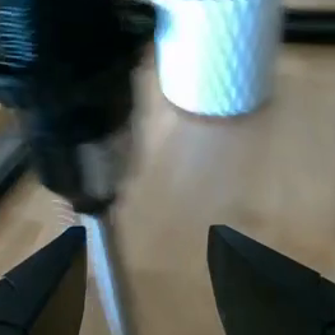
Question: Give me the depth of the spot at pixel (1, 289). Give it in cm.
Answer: 7 cm

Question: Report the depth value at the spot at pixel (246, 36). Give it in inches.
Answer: 15 in

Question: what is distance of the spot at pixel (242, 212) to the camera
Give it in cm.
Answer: 33 cm

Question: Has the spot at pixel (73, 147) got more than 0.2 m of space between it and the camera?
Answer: no

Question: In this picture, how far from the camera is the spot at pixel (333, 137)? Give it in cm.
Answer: 40 cm

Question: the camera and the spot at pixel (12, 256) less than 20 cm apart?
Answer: no

